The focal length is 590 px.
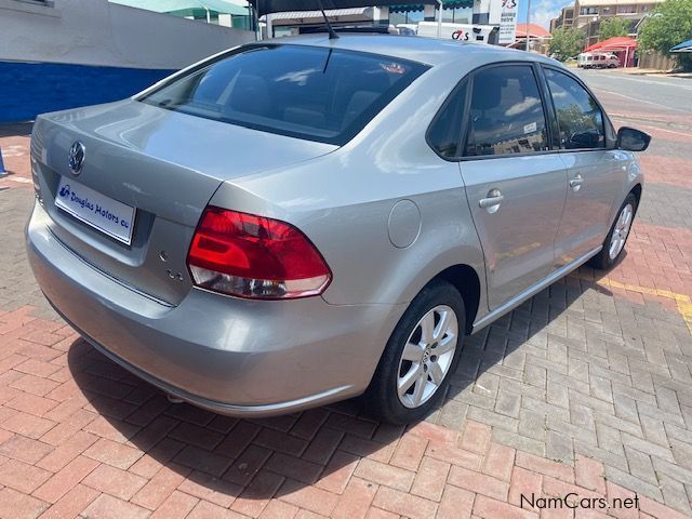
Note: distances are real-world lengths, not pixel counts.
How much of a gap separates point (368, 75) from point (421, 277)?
1.00 meters

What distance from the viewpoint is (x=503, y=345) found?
3.65 m

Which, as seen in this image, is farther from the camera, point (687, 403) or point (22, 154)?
point (22, 154)

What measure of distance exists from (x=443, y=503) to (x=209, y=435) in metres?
1.05

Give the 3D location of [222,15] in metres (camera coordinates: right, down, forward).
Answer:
(-4.26, -8.39, 20.36)

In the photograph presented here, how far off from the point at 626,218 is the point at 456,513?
367 cm

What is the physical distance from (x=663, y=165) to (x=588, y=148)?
7.46 meters

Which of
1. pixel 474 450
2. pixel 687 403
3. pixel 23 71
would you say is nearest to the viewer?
pixel 474 450

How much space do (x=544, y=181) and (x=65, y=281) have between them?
8.01ft

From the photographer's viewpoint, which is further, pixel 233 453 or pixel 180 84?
pixel 180 84

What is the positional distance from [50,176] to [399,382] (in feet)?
5.93

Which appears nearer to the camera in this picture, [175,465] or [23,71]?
[175,465]

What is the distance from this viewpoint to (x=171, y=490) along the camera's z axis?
7.56 ft

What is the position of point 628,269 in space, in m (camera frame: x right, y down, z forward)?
(2.50, 0.09, 5.24)

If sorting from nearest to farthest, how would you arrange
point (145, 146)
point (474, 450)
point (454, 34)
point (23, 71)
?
point (145, 146) → point (474, 450) → point (23, 71) → point (454, 34)

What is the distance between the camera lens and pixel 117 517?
2.17 metres

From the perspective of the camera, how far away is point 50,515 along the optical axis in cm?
216

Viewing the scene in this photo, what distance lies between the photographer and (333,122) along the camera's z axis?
2453 mm

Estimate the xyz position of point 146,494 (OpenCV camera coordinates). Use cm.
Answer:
(-77, 90, 228)

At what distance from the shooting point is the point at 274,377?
2057 mm

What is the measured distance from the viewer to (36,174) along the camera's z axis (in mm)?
2789

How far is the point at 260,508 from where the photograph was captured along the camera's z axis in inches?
89.0

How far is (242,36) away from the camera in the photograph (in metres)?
16.2
